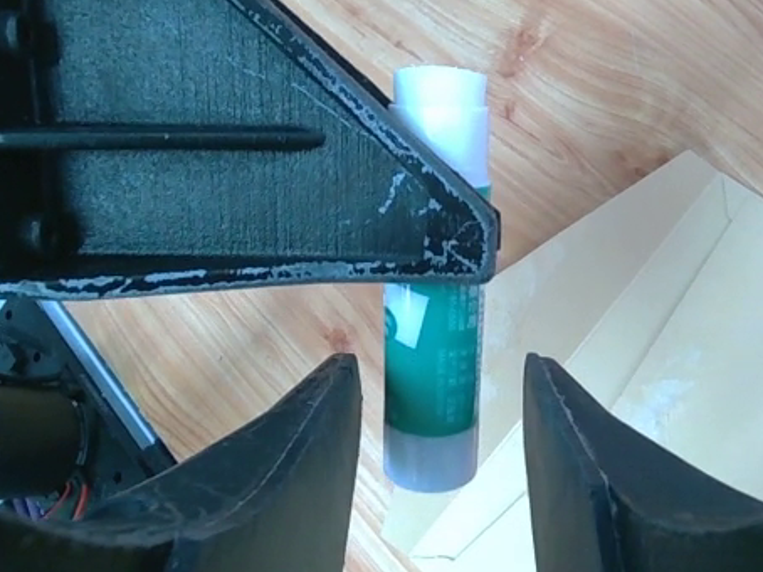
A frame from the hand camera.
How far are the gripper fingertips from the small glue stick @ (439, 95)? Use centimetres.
5.8
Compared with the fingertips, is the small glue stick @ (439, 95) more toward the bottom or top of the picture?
top
